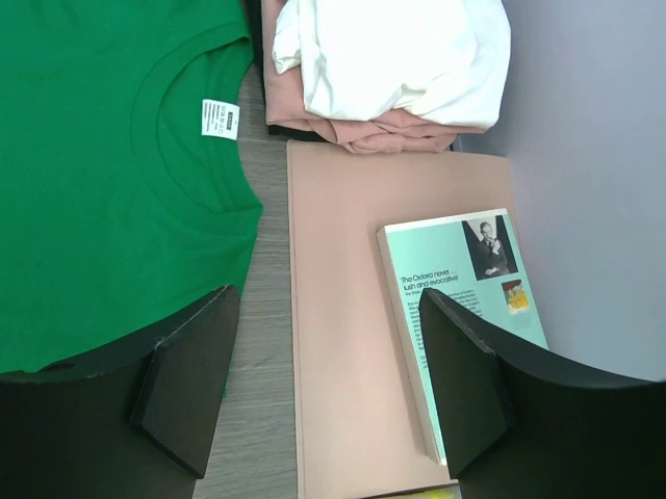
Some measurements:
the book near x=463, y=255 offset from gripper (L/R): 116 mm right
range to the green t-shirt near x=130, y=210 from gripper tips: 228 mm
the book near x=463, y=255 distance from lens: 361 mm
